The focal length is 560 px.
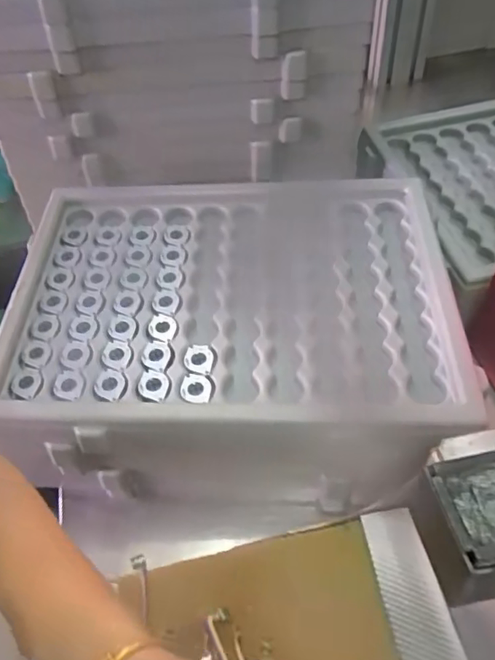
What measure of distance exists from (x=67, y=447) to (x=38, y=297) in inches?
5.95

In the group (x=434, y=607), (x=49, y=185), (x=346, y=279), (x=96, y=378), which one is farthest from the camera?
(x=49, y=185)

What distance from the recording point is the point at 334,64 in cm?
57.9

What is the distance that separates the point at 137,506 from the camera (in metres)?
0.53

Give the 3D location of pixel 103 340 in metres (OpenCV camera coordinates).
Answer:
(-0.127, 0.009, 0.486)

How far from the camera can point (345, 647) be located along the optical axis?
40.0 cm

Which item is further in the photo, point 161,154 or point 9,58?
point 161,154

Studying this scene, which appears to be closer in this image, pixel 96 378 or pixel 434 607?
pixel 434 607

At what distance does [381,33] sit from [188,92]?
2.466ft

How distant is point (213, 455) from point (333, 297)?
0.17 meters

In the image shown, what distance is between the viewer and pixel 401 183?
590mm

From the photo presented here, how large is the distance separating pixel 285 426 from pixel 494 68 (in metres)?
0.97

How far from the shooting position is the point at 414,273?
1.715 ft

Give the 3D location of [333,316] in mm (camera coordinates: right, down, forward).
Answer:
(74, -12, 495)

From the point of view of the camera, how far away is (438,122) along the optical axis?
742 mm

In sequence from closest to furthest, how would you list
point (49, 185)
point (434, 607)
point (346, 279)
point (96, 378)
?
point (434, 607), point (96, 378), point (346, 279), point (49, 185)

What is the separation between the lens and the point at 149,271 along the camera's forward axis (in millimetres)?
536

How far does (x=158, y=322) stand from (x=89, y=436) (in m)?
0.12

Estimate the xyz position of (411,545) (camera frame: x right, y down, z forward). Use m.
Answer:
(0.120, 0.158, 0.425)

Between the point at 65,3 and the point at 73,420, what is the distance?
37.1cm

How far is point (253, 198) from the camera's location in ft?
1.95

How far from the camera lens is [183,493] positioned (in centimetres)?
52.0

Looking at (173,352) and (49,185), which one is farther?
(49,185)
